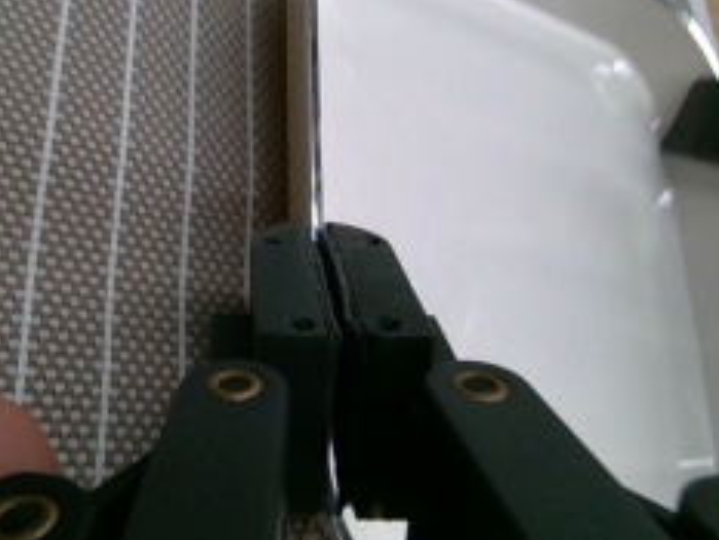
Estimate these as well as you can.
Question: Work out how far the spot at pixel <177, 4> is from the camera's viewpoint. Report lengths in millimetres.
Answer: 129 millimeters

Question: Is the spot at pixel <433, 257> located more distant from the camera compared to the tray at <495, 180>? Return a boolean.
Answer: false

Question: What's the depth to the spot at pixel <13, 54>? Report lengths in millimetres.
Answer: 104 millimeters

